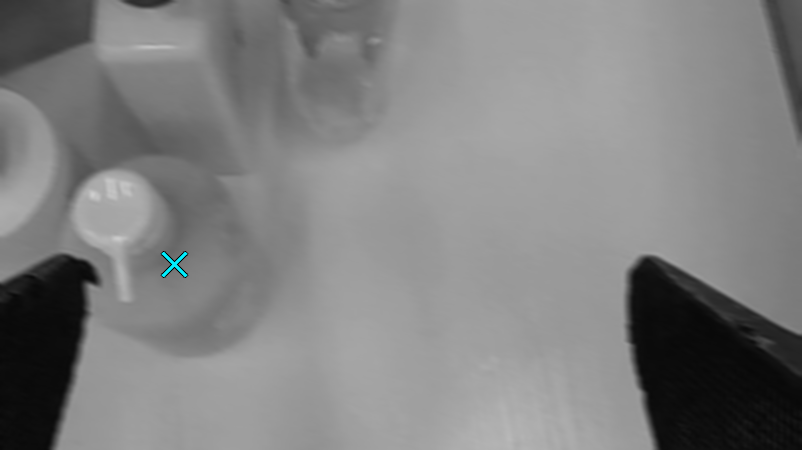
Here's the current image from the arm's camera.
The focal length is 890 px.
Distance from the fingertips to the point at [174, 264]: 20.9 cm.
